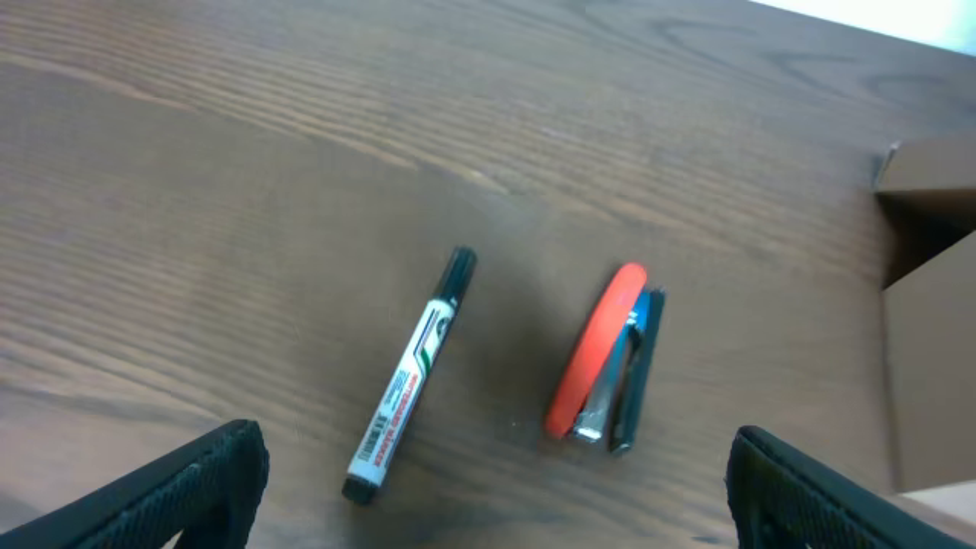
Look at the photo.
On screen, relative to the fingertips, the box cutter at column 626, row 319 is higher.
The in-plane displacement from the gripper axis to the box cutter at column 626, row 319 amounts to 2.8 inches right and 2.4 inches down.
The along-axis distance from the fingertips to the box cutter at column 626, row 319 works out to 5.9 inches.
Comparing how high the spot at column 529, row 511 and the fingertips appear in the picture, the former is lower.
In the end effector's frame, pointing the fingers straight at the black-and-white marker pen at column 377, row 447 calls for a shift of 1.9 inches left and 3.5 inches down.
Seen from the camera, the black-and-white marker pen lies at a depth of 8.4 inches.
